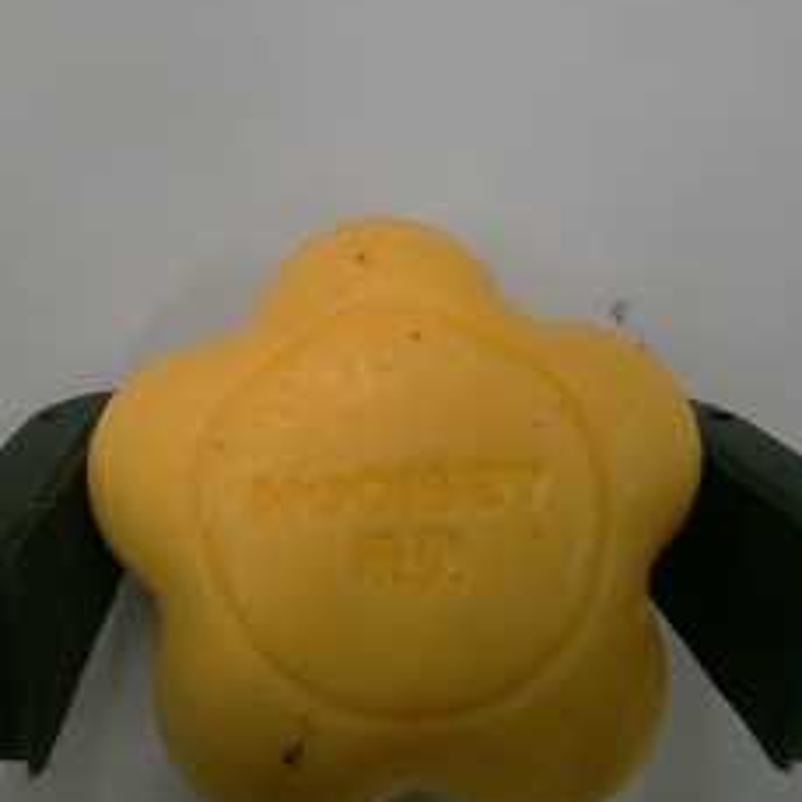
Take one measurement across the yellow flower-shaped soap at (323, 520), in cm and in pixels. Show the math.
Actual size ≈ 5.4 cm
Edges: (99, 520), (681, 520)
Apparent size = 681 - 99 = 582 px
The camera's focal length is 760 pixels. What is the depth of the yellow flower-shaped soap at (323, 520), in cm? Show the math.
Distance from the camera = focal length × actual size / apparent size = 760 × 5.4 / 582 = 7.1 cm
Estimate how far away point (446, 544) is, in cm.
6.4
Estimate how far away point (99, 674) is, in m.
0.100
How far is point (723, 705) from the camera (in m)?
0.098
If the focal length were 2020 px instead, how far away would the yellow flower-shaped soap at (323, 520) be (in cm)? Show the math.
Distance from the camera = focal length × actual size / apparent size = 2020 × 5.4 / 582 = 18.7 cm
